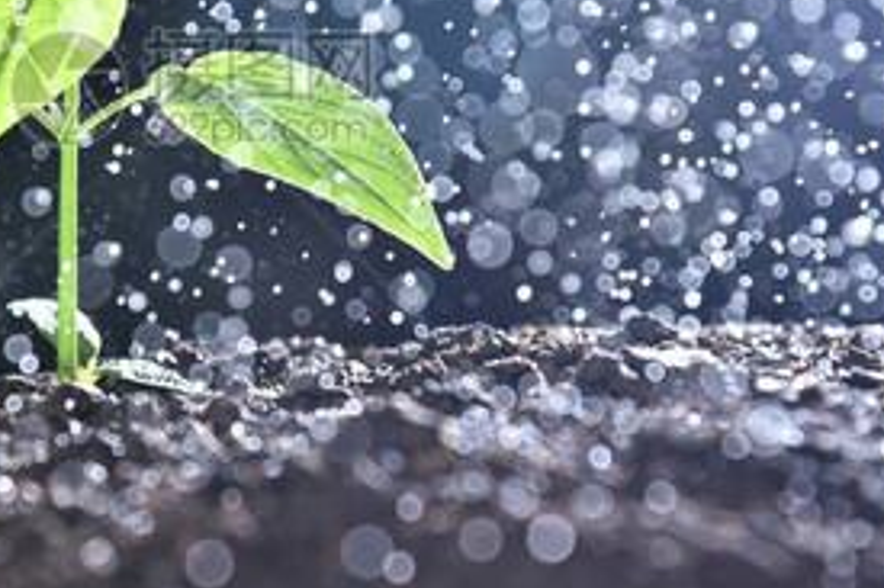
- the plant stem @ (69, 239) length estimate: 1.3 inches
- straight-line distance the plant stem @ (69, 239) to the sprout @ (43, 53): 1.6 inches
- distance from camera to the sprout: 9.7 inches
